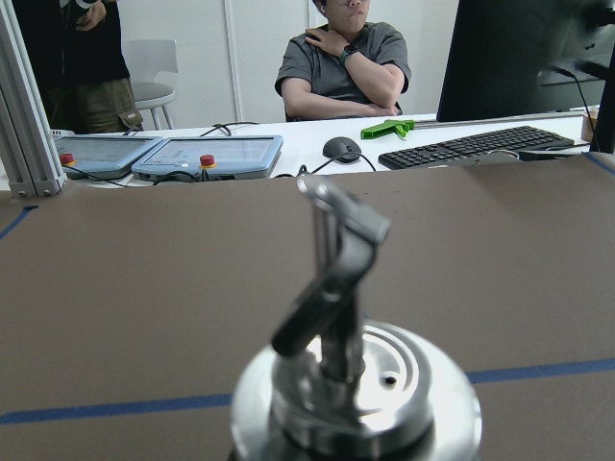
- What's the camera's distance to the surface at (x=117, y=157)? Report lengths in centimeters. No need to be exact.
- ~99 centimeters
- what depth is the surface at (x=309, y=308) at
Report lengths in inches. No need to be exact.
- ~7 inches
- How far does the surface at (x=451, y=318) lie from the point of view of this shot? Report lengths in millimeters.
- ~372 millimeters
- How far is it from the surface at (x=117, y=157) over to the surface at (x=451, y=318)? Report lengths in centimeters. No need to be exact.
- ~86 centimeters
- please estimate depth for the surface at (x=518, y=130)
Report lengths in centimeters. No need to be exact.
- ~109 centimeters
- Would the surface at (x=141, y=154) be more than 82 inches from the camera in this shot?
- No
